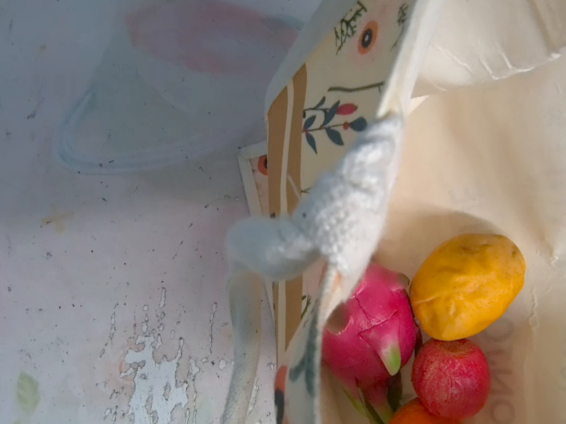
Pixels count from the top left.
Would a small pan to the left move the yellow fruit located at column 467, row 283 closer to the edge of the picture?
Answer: yes
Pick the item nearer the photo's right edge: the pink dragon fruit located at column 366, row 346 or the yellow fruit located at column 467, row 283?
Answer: the yellow fruit
